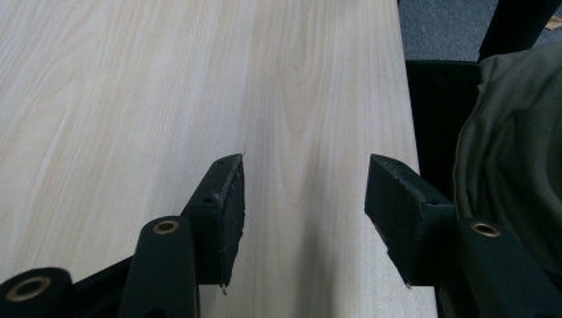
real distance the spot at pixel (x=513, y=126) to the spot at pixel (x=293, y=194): 17.0cm.
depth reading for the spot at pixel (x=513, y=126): 20.4cm.
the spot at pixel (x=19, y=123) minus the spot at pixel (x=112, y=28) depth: -3.1cm.
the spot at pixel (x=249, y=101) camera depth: 19.0cm.
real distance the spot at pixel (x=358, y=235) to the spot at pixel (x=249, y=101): 10.7cm.
